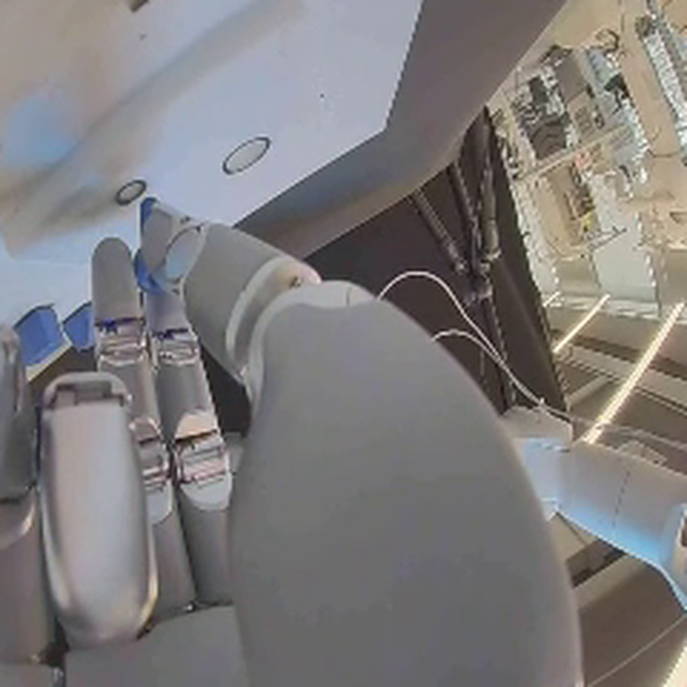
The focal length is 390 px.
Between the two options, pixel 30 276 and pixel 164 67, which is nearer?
pixel 164 67

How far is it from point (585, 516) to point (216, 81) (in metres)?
0.49

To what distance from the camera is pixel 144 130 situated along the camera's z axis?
0.311 ft

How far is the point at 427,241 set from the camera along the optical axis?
2.262 feet

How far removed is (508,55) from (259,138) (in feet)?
0.65

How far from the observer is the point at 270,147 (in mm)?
162

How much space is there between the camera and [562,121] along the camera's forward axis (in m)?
2.67

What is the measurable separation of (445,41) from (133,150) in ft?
0.49

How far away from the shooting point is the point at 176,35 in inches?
2.99

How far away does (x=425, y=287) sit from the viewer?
69.3 centimetres

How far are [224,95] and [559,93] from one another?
3.40m

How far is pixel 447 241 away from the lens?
0.68 meters

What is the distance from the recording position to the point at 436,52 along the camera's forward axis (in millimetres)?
175

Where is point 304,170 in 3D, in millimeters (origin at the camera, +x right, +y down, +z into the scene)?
(-21, -84, 225)

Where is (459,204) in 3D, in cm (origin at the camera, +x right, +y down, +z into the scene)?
(22.2, -20.8, 70.4)

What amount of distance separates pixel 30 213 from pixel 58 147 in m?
0.03

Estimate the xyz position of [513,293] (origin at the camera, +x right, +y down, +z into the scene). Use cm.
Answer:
(65.6, -15.6, 142.5)

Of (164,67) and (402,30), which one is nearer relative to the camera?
(164,67)

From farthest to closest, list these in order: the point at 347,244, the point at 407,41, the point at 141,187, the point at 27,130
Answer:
1. the point at 347,244
2. the point at 407,41
3. the point at 141,187
4. the point at 27,130

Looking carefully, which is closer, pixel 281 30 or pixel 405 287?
pixel 281 30

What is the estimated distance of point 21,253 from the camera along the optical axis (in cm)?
10.1

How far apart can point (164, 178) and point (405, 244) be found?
58.6 centimetres

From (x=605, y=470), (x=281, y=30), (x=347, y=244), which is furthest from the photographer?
(x=347, y=244)
